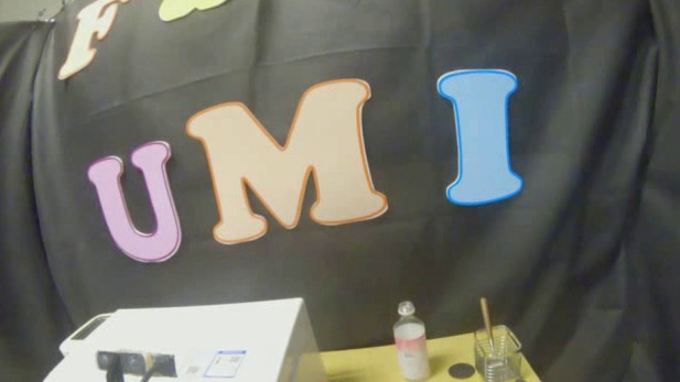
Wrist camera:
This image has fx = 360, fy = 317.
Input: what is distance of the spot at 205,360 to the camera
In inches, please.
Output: around 15.8 inches
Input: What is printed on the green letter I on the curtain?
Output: The letter I is blue, not green, and nothing is printed on it apart from its darker blue outline.
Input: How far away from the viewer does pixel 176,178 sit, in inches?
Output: around 28.0 inches
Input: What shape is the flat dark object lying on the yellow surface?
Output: Round, like a disc
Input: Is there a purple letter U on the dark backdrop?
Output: Yes, a purple letter U is on the dark backdrop.
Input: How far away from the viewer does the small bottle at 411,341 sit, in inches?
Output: around 22.7 inches
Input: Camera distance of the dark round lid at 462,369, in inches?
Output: around 23.5 inches
